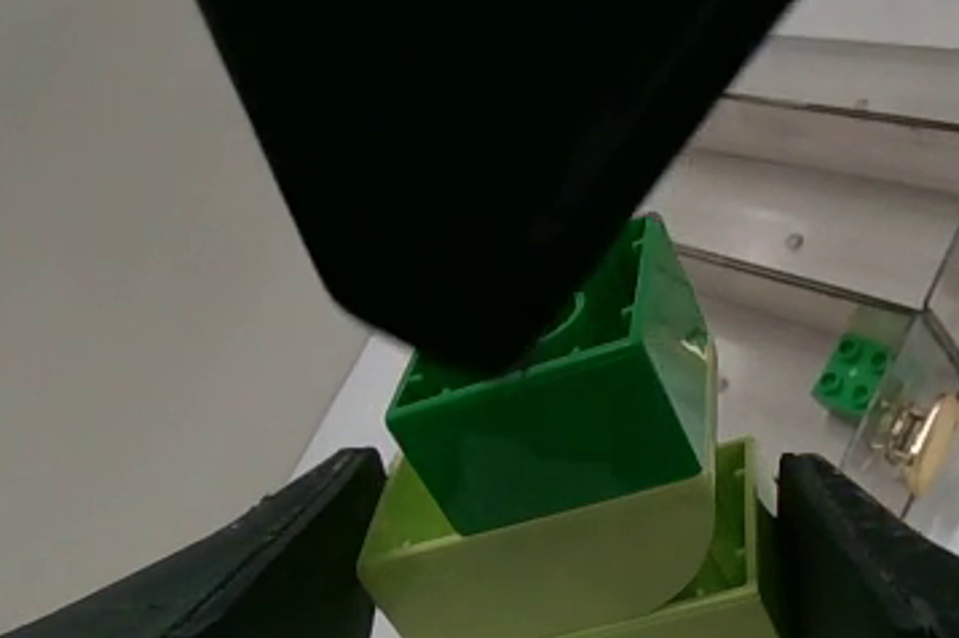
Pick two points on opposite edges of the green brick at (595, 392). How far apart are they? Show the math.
Real size ≈ 4.0 cm
Opposite edges: (431, 497), (702, 324)
Apparent size = √((702 − 431)² + (497 − 324)²) = 322 px
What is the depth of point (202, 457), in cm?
59.3
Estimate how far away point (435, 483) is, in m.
0.122
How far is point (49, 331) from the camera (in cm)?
51.0
